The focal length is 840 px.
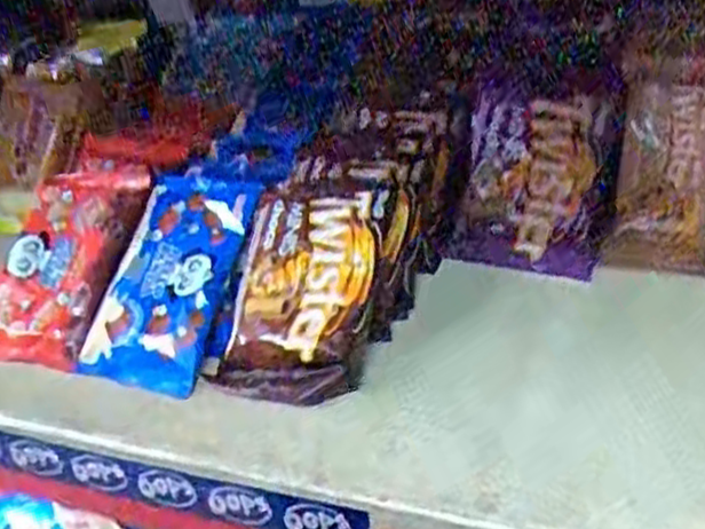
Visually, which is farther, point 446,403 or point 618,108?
point 618,108

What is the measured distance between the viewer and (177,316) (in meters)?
0.54

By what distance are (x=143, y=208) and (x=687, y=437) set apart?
0.38 m

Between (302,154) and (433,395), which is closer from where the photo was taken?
(433,395)

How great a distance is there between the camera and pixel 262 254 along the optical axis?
1.751ft

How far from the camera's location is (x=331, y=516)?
434 millimetres

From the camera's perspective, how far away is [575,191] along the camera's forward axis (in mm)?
548

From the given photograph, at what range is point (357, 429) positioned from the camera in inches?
18.42

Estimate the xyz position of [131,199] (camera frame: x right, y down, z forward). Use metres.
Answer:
(-0.155, -0.045, 0.596)

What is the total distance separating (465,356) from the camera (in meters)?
0.51

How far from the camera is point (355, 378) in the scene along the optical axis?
1.640ft

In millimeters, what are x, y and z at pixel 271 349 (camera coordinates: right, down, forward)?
(-48, 51, 504)

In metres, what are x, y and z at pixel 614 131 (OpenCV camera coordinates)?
(0.173, -0.088, 0.549)

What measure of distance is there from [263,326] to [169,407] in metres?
0.07

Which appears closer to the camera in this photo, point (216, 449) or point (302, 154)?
point (216, 449)

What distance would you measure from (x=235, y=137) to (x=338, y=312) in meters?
0.17

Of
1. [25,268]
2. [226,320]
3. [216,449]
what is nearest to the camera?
[216,449]

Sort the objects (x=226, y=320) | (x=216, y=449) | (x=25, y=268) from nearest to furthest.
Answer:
(x=216, y=449), (x=226, y=320), (x=25, y=268)

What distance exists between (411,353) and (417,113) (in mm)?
169

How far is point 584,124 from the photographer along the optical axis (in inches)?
21.57

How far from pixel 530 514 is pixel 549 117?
0.26 meters

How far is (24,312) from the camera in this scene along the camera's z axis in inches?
22.65

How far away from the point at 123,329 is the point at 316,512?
18.9cm
